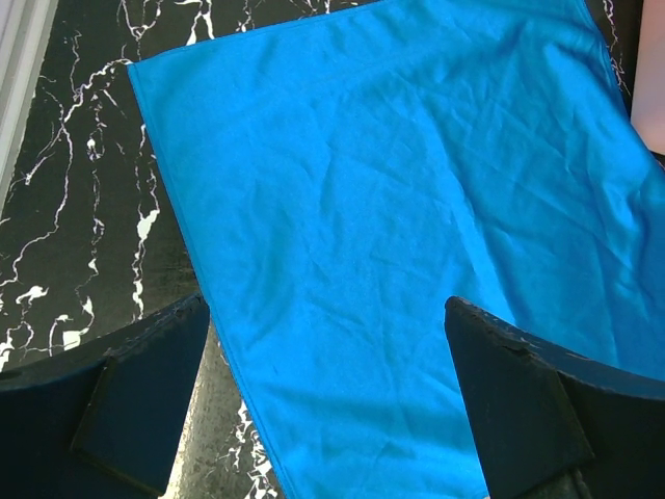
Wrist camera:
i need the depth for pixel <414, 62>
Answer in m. About 0.404 m.
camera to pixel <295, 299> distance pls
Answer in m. About 0.353 m.
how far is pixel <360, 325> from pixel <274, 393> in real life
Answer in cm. About 9.2 cm.
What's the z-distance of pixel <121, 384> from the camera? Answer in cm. About 8.5 cm.
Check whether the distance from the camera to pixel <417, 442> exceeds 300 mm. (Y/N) Y.
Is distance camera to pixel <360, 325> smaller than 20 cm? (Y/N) N.
